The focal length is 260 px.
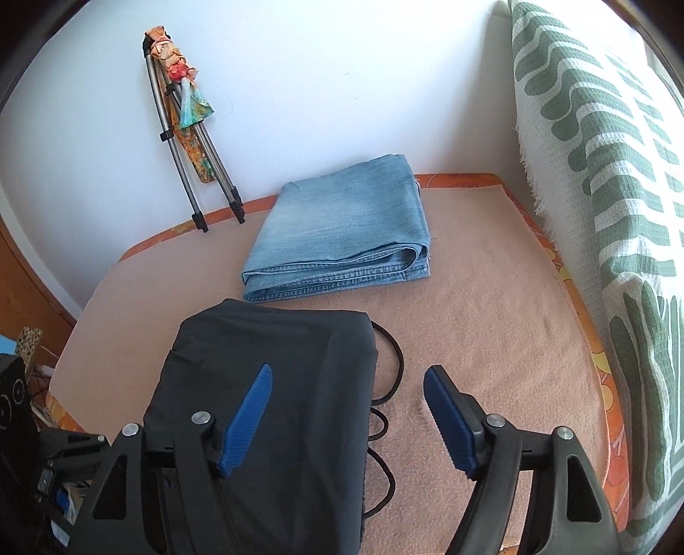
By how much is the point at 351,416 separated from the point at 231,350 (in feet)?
0.462

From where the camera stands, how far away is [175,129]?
38.3 cm

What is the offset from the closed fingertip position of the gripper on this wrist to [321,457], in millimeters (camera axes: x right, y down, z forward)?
(-16, 68, 14)

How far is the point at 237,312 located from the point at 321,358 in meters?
0.125

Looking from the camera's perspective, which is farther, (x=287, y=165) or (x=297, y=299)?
(x=287, y=165)

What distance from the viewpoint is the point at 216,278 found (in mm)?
400

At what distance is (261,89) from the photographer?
38.7 cm

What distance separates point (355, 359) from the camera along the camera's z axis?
0.191 meters

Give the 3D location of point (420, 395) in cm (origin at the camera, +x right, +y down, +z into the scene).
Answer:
(6.5, 9.0, 21.2)

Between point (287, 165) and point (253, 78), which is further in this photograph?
point (287, 165)

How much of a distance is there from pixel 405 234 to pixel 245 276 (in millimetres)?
212

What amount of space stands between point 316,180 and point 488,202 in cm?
31.5

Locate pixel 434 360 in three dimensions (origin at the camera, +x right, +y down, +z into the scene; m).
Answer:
(0.083, 0.064, 0.233)

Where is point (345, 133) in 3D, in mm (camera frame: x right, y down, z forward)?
(0, -318, 463)

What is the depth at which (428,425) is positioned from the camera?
0.192m

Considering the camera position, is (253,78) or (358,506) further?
(253,78)

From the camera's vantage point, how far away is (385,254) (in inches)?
11.28

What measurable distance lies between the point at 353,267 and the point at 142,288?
0.479 metres

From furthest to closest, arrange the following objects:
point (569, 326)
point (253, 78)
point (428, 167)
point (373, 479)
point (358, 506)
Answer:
1. point (428, 167)
2. point (253, 78)
3. point (569, 326)
4. point (373, 479)
5. point (358, 506)

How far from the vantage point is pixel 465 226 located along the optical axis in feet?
1.176

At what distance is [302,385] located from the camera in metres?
0.186

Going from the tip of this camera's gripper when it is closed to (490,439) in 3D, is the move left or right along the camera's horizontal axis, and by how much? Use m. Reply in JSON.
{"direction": "right", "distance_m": 0.043}

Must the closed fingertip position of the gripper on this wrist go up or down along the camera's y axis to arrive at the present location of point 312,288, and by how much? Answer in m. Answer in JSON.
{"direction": "up", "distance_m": 0.041}

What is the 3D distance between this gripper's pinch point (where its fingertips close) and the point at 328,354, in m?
0.073

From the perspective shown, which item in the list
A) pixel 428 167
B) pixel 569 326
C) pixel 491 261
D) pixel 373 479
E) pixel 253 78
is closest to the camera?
pixel 373 479

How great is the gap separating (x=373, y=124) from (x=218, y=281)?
40.9cm

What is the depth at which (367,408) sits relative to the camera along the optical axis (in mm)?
164
